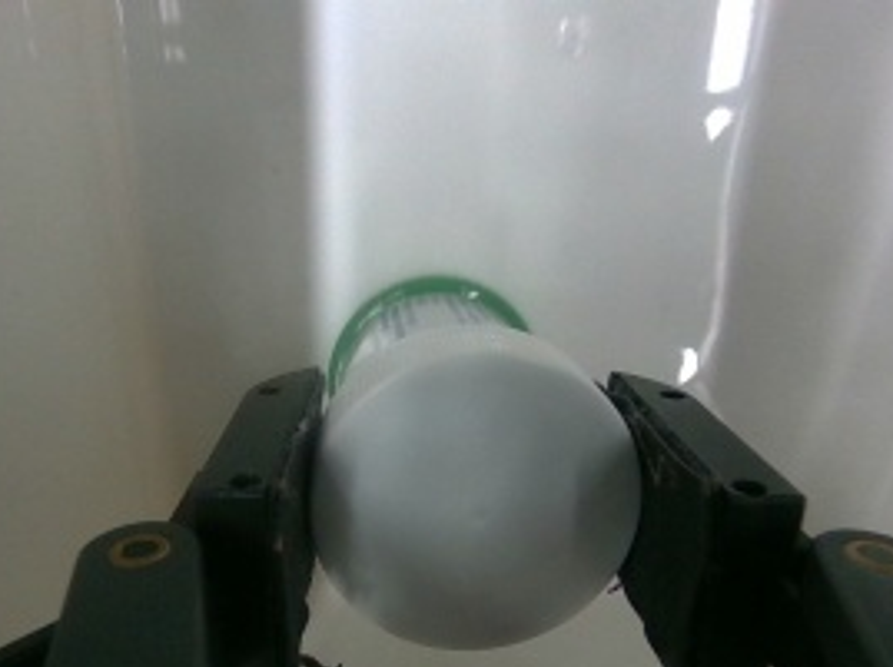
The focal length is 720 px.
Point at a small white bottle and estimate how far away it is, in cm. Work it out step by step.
Pixel: (476, 472)
Edge pixels: (321, 444), (640, 492)
Span in the image = √((640 - 321)² + (492 - 444)²) = 323 px
Actual span ≈ 3.9 cm
Distance = focal length · actual span / span in the image = 720 · 3.9 / 323 = 8.7 cm
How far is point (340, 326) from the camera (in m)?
0.140
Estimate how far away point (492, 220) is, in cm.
13.2
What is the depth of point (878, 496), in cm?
15.4
